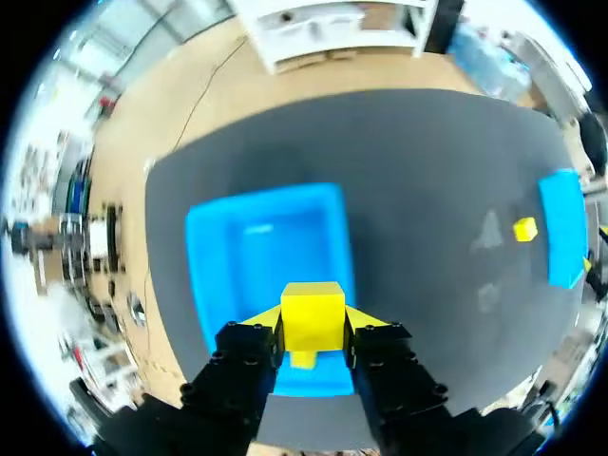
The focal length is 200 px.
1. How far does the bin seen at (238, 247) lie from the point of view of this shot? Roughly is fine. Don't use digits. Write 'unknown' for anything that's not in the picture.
ten inches
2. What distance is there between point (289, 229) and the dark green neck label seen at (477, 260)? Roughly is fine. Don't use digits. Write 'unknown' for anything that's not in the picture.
unknown
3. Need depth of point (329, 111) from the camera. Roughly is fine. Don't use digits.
ten inches
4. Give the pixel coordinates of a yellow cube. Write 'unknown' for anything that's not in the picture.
(313, 314)
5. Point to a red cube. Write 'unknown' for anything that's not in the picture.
unknown
